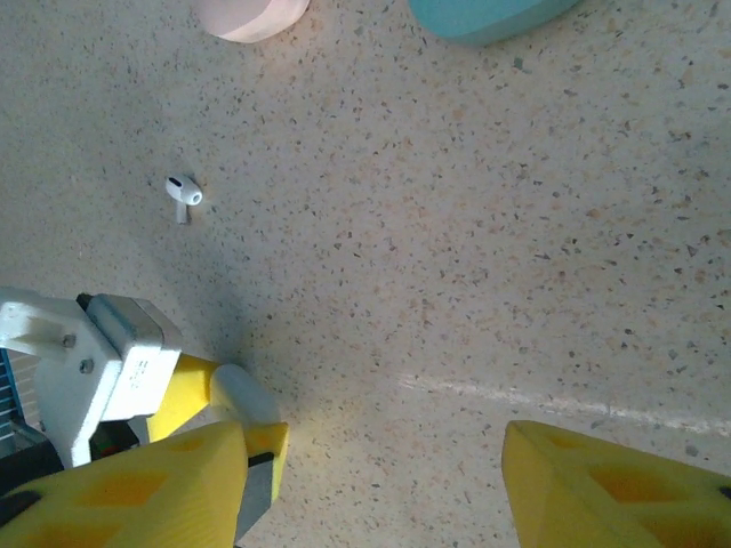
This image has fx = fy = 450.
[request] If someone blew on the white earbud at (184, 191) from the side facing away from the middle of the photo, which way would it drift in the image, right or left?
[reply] right
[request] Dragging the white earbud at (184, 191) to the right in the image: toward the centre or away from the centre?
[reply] toward the centre
